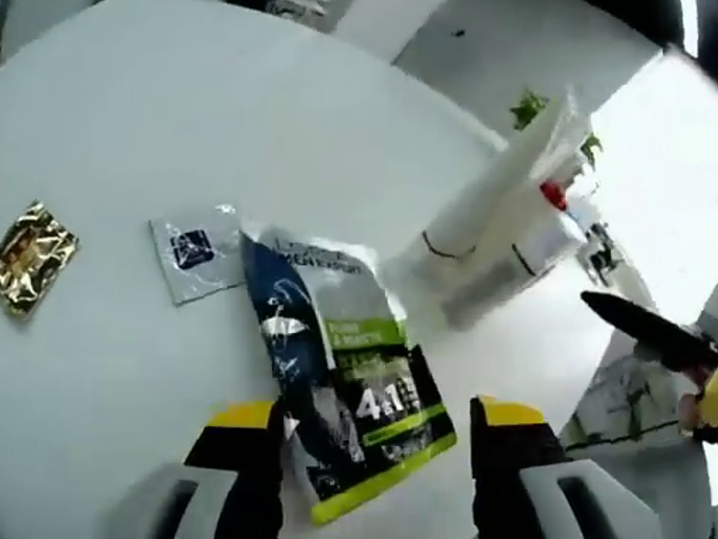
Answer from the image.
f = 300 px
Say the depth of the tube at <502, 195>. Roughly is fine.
7 inches.

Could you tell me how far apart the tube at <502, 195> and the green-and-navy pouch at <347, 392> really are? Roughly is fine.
6 inches.

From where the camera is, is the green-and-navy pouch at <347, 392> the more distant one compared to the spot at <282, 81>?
No.

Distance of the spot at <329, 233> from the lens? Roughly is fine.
9 inches.

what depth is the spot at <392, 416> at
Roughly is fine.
6 inches.

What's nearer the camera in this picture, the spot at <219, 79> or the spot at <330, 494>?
The spot at <330, 494>.

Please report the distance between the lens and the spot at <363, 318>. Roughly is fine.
7 inches.

